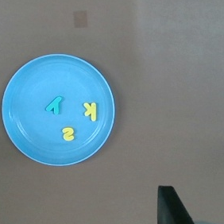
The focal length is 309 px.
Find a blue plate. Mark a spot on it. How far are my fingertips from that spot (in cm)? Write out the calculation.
Where the fingertips would meet: at (68, 193), depth ≈ 16.4 cm
Blue plate: at (17, 121), depth ≈ 55.7 cm
Ahead = object depth - fingertip depth = 55.7 - 16.4 = 39.3 cm
Right of the fingertips ≈ -11.6 cm
Down from the fingertips ≈ 2.0 cm
Total distance = √(ahead² + right² + down²) = √(39.3² + (-11.6)² + 2.0²) = 41.0 cm
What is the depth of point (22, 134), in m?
0.558
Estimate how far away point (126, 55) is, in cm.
55.7
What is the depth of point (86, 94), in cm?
55.7
